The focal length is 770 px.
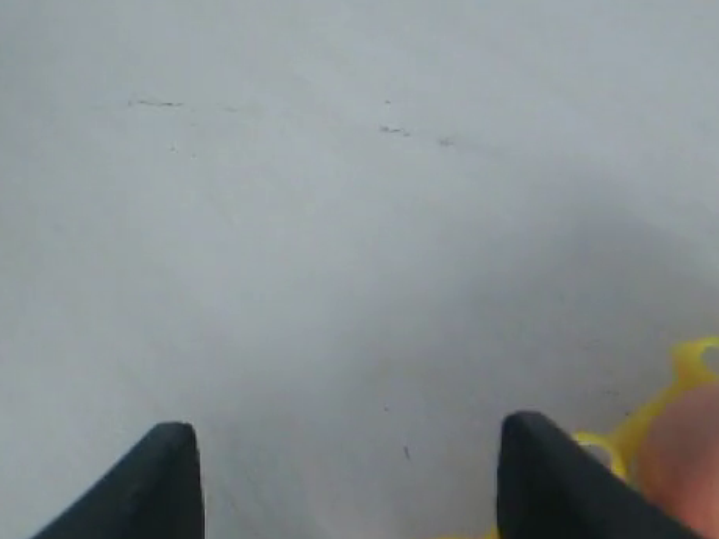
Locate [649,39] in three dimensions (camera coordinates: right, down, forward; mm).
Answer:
(137, -109, 371)

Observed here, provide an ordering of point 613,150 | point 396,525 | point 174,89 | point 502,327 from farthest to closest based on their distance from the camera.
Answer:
point 174,89 → point 613,150 → point 502,327 → point 396,525

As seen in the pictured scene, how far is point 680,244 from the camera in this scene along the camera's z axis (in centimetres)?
30.8

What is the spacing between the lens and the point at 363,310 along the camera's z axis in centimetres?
30.6

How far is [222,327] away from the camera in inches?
12.14

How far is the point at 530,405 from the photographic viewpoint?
278 millimetres

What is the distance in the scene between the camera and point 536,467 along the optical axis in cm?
9.9

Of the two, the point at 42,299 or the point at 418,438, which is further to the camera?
the point at 42,299

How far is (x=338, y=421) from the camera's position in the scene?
0.28 metres

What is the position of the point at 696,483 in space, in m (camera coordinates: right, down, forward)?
(0.082, 0.052, 0.193)

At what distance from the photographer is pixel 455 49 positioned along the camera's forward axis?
0.38 metres

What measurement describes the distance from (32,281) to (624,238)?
248 mm

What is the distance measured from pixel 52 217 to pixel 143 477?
28.1 centimetres

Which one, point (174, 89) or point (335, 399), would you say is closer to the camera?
point (335, 399)

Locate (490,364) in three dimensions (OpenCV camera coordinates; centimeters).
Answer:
(4.8, 3.5, 28.8)

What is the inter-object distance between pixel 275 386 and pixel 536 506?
0.20 meters

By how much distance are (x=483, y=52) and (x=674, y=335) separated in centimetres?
16.8

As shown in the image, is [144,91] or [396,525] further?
[144,91]

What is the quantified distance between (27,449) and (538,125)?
0.25 meters

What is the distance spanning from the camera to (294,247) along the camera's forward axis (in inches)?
12.84

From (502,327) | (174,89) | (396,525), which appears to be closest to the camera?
(396,525)

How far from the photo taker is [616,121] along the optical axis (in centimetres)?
34.6

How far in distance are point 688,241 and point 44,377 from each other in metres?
0.26
